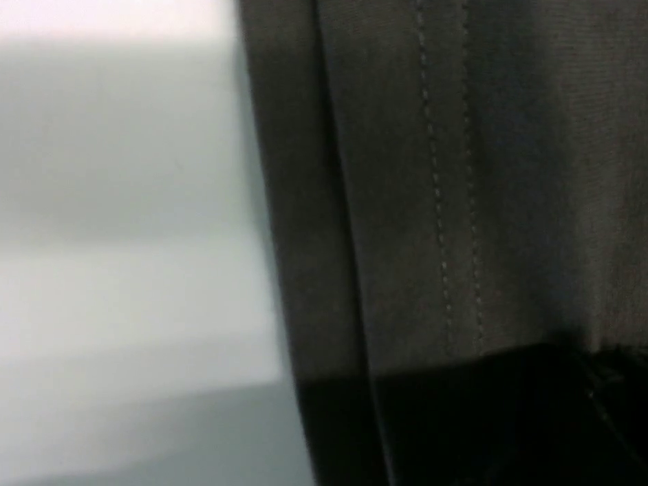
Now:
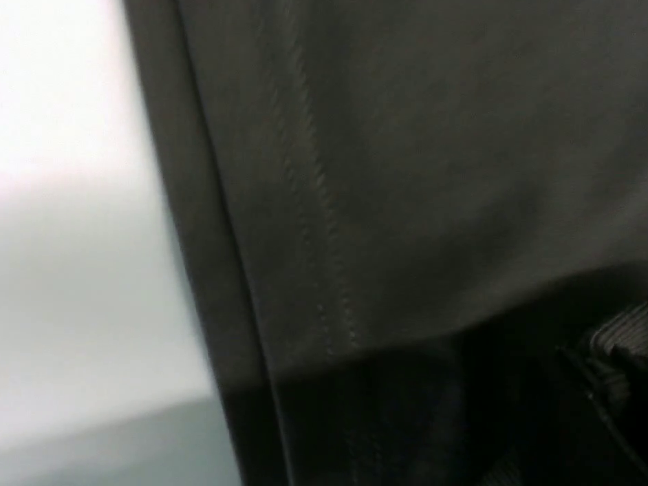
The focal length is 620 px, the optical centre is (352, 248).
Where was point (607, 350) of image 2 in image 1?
moved
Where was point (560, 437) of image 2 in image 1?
on the gripper
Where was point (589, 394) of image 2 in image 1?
on the gripper
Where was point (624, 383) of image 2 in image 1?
on the gripper
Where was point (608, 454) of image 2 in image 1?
on the gripper
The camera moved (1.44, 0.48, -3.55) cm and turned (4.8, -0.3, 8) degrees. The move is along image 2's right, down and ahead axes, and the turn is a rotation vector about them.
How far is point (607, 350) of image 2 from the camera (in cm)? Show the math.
Match in image 1: it moved, so can't triangulate
Depth ≈ 12.5 cm
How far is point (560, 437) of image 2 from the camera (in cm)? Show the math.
Match in image 1: it moves with the camera, so can't triangulate
Depth ≈ 9.1 cm
